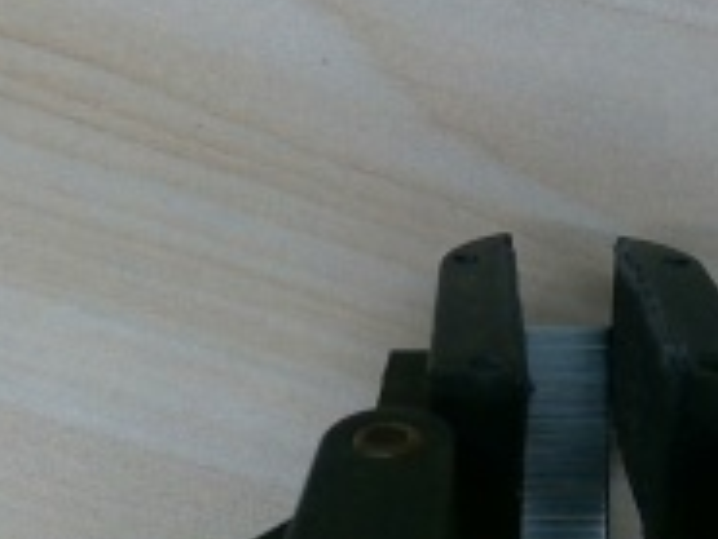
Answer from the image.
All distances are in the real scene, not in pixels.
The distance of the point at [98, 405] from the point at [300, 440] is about 28 mm.
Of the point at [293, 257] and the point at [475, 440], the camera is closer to the point at [475, 440].
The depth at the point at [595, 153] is 113 mm.
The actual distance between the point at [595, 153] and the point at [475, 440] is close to 55 mm.
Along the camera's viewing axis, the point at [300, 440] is 118 mm out.
